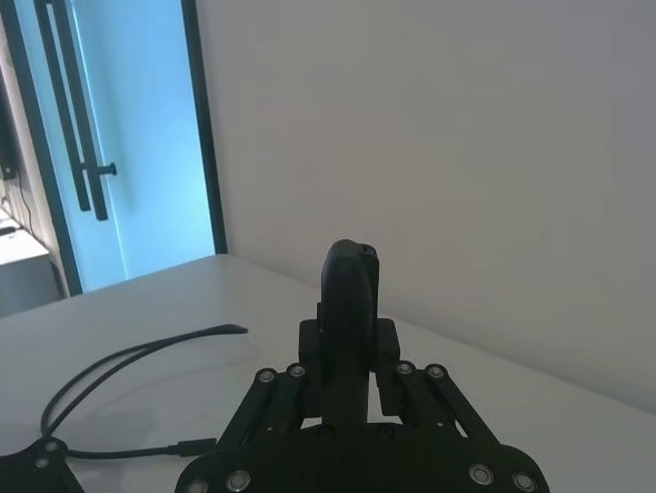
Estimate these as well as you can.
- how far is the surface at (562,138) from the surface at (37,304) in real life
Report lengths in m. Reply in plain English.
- A straight line from the surface at (37,304) to the surface at (562,138) would be 2.151 metres long.
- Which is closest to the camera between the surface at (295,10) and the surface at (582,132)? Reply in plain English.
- For the surface at (295,10) versus the surface at (582,132), closer to the camera is the surface at (582,132).
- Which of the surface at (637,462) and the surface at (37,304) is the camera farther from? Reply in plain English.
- Between the surface at (637,462) and the surface at (37,304), the one lying at greater depth is the surface at (37,304).
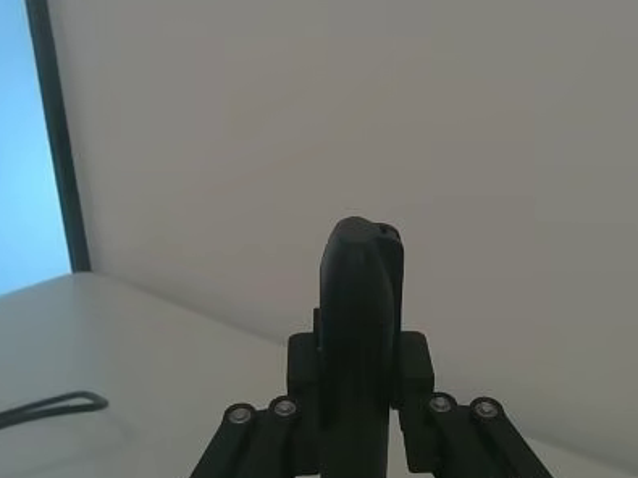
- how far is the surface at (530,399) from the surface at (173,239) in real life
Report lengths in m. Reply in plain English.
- A straight line from the surface at (173,239) to the surface at (530,399) would be 0.366 metres long.
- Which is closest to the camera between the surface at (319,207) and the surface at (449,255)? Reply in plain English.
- For the surface at (319,207) versus the surface at (449,255), closer to the camera is the surface at (449,255).
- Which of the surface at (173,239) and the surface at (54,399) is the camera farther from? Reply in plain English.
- Between the surface at (173,239) and the surface at (54,399), the one lying at greater depth is the surface at (173,239).
